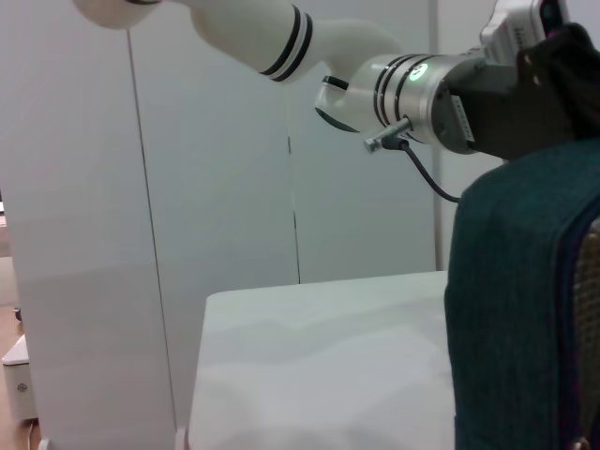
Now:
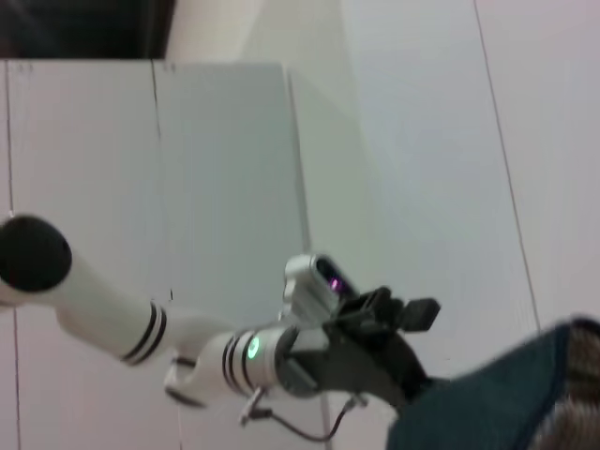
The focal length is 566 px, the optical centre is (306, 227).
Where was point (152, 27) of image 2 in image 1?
out of view
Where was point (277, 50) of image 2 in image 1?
out of view
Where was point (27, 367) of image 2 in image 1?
[149, 131]
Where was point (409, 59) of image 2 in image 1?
out of view
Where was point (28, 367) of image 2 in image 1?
[149, 130]
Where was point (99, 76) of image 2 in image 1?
out of view
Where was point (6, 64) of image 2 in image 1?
out of view
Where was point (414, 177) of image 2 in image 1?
out of view
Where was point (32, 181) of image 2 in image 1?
out of view
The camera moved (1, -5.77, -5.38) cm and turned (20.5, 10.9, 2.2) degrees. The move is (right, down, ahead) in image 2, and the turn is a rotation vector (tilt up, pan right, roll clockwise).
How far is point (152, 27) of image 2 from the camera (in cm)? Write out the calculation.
In image 1: out of view, so can't triangulate
Estimated depth ~ 297.3 cm
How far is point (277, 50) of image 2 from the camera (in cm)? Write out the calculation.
In image 1: out of view, so can't triangulate
Estimated depth ~ 166.4 cm
